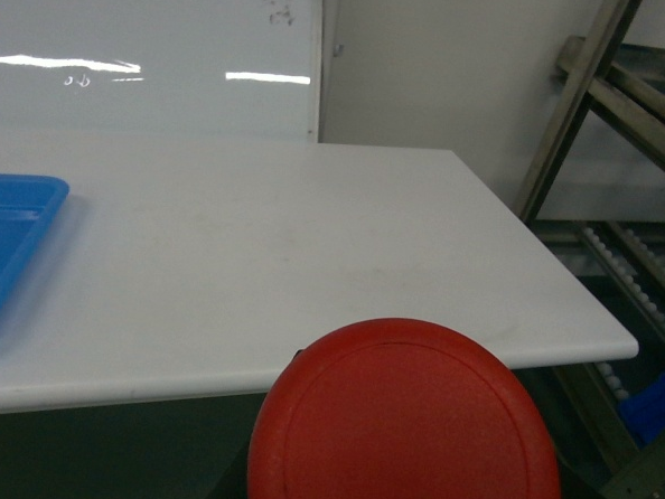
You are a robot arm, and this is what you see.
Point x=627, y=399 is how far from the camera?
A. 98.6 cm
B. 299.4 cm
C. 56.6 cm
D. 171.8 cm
A
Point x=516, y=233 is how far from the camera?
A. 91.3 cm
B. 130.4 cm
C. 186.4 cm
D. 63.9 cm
D
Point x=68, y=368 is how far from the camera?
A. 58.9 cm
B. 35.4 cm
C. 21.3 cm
B
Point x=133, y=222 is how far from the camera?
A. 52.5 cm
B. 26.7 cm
A
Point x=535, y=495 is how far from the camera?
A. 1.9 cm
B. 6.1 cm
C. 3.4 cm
B
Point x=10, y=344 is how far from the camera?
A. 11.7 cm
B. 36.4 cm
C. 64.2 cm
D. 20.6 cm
B
